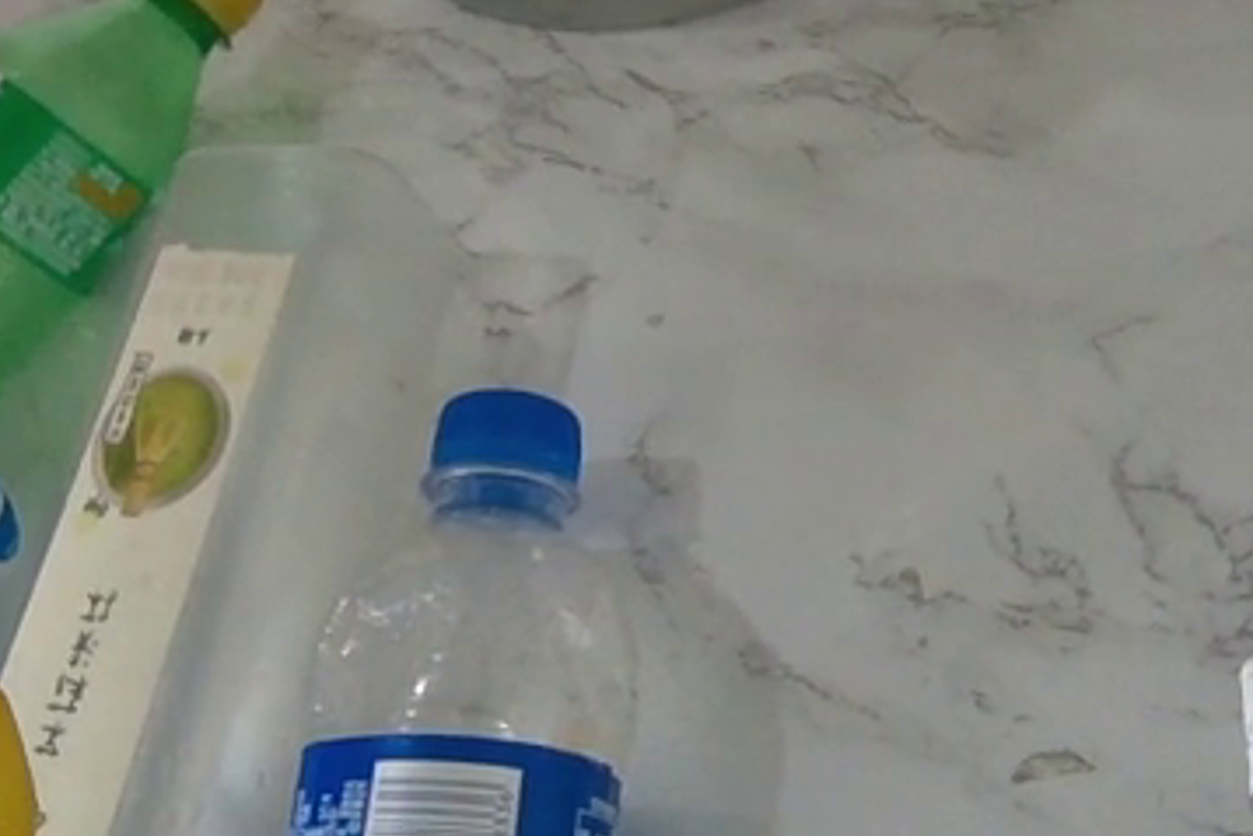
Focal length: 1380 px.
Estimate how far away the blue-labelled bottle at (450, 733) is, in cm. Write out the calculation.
Physical size ~ 5.4 cm
Opposite edges: (313, 719), (623, 751)
Apparent size = sqrt((623 - 313)**2 + (751 - 719)**2) = 312 px
Distance = focal length * physical size / apparent size = 1380 * 5.4 / 312 = 23.9 cm
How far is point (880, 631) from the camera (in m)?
0.271
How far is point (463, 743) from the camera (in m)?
0.227
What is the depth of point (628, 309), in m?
0.323
